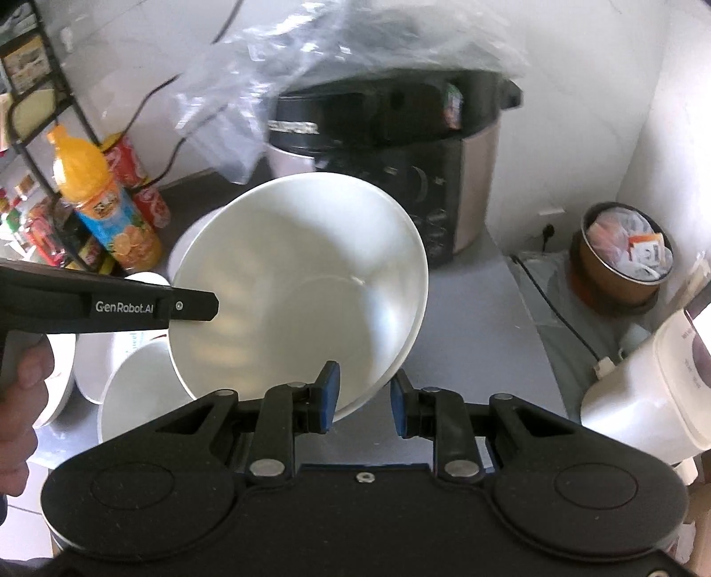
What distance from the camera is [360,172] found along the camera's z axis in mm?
250

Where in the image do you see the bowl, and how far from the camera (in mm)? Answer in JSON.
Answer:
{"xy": [302, 292], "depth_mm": 213}

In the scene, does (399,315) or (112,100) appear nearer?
(399,315)

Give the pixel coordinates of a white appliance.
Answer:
(644, 385)

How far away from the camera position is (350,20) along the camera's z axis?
0.183 meters

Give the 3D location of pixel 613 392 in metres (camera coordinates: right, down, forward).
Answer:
(0.388, 0.156, 0.392)

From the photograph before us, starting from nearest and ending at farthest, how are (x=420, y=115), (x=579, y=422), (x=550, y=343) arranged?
(x=420, y=115) → (x=579, y=422) → (x=550, y=343)

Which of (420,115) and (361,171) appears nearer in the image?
(420,115)

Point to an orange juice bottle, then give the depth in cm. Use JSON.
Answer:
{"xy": [105, 195], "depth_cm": 35.1}

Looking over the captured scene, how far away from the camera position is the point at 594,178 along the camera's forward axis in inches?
26.29

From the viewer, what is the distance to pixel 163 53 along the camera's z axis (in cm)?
33.7

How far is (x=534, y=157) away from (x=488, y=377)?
0.548m

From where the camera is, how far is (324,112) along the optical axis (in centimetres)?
21.0

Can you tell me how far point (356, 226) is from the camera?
0.184 metres

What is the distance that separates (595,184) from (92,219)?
3.532ft

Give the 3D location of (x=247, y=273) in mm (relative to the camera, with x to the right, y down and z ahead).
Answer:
(-73, -12, 198)

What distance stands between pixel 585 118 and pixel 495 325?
22.26 inches

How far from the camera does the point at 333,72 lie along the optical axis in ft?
0.636

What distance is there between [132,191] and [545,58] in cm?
76.5

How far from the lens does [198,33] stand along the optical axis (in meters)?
0.329
